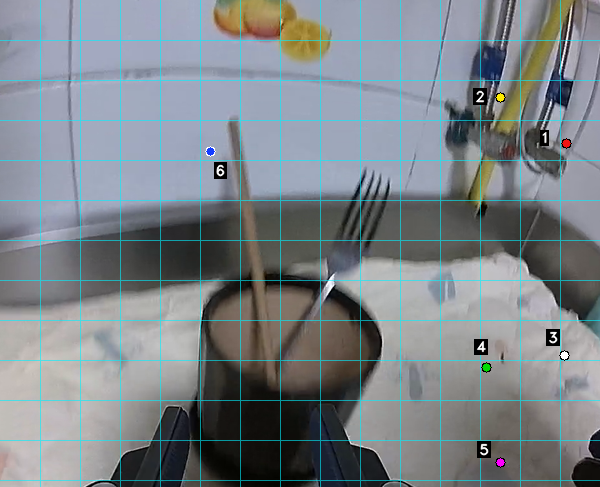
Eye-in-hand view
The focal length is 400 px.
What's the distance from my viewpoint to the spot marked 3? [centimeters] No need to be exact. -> 41 centimeters.
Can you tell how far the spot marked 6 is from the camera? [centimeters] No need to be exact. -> 31 centimeters.
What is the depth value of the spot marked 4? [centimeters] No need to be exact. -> 38 centimeters.
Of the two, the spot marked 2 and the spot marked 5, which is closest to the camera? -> The spot marked 5.
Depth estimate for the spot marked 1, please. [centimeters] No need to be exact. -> 51 centimeters.
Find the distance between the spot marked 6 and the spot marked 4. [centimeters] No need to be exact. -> 34 centimeters.
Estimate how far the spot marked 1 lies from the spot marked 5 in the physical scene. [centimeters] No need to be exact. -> 49 centimeters.
